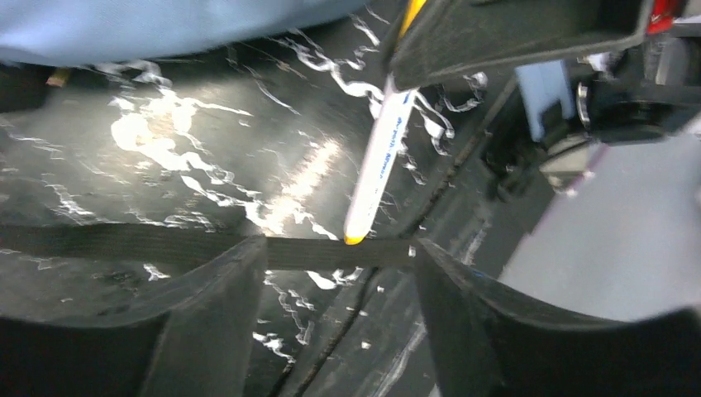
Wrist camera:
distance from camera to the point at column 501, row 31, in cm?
12.2 cm
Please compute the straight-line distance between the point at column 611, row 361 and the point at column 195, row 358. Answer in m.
0.077 m
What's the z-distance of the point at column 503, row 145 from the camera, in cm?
37.6 cm
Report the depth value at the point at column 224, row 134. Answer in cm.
26.9 cm
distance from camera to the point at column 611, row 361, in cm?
4.5 cm
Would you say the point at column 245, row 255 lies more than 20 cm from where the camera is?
no
